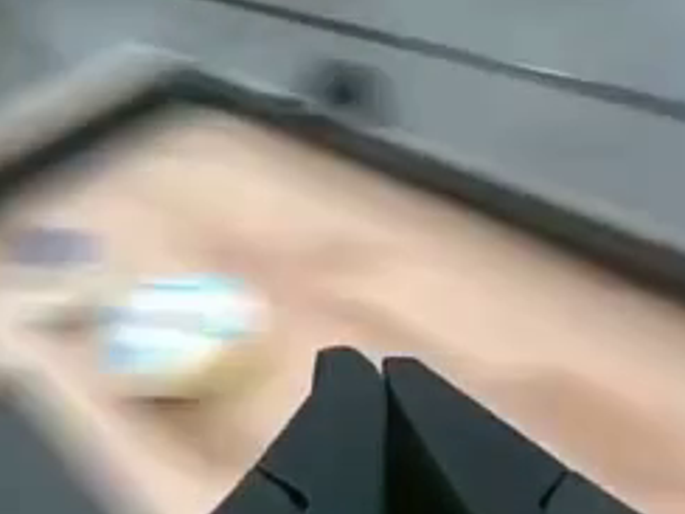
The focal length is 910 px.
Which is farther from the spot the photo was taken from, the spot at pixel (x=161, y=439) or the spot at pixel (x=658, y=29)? the spot at pixel (x=658, y=29)
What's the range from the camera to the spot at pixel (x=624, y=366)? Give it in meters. ~0.426 m
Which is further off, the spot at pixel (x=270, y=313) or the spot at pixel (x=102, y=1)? the spot at pixel (x=102, y=1)
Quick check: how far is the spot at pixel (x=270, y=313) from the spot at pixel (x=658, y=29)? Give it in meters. ~2.250 m
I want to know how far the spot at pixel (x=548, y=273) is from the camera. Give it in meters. ~0.488 m
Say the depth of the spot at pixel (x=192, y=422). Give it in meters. ~0.455 m
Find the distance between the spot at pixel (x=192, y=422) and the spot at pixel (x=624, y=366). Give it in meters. ~0.208 m
